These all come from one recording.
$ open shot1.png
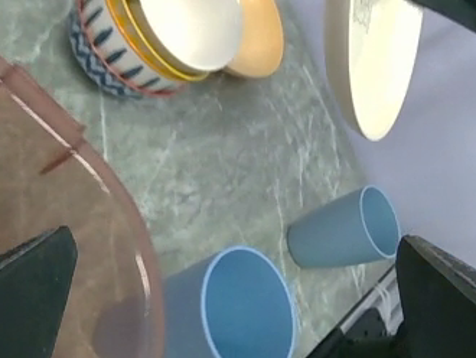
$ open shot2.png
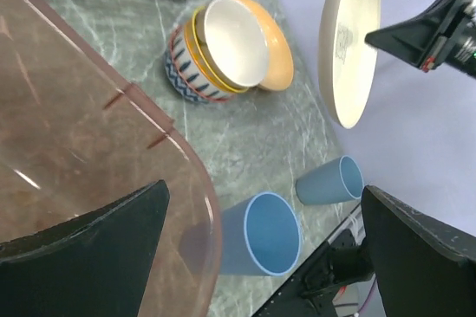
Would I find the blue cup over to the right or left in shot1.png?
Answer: Right
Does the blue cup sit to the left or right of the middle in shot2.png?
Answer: Right
